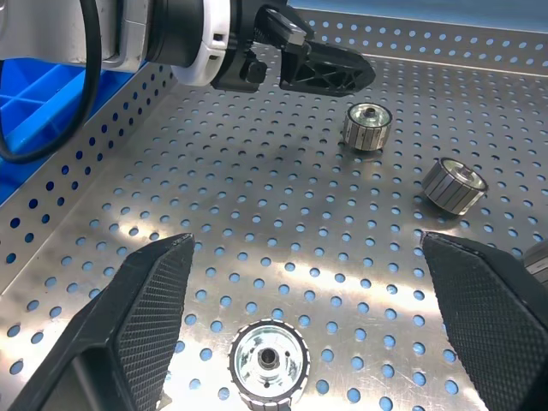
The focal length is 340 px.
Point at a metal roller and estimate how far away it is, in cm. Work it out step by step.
Location: (451, 184)
Edges: (431, 168), (475, 203)
Span in the image = √((475 − 431)² + (203 − 168)²) = 56 px
Physical span ≈ 3.7 cm
Depth = focal length × physical span / span in the image = 340 × 3.7 / 56 = 22.5 cm
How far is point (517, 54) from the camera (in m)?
0.373
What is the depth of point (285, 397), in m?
0.147
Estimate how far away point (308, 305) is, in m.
0.202
